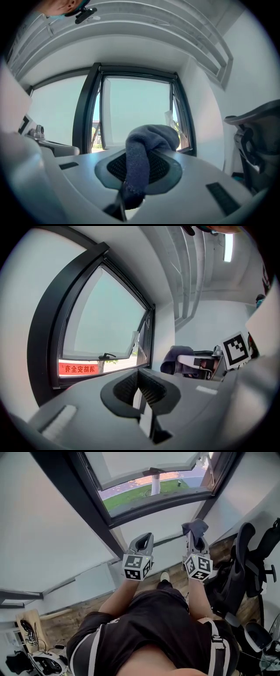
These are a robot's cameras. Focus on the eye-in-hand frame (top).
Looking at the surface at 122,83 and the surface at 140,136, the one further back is the surface at 122,83.
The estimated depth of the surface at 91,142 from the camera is 41 cm.
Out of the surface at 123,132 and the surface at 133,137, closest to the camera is the surface at 133,137.
